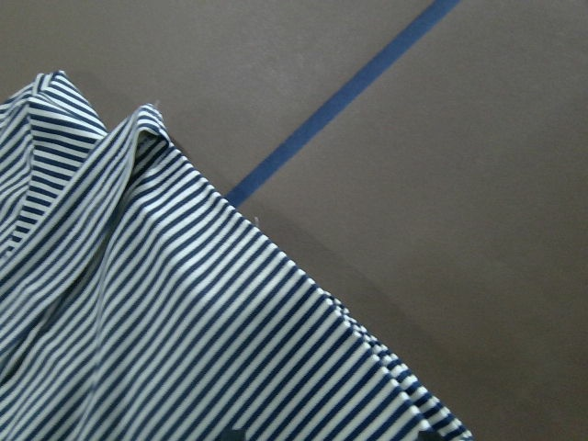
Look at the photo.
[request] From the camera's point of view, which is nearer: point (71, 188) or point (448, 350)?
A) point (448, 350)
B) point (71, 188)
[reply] A
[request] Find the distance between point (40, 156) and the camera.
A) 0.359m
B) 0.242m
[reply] B
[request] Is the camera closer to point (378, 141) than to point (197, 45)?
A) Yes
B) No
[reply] A
